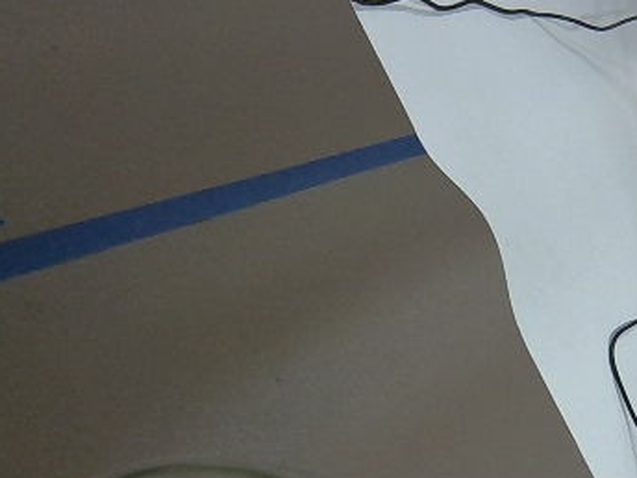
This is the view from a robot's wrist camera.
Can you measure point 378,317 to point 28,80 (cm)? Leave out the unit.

14

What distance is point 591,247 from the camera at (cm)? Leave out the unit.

60

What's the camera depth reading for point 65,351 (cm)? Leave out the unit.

23

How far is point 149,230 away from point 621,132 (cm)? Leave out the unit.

55

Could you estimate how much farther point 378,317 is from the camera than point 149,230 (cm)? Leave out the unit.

5

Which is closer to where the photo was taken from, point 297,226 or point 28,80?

point 28,80

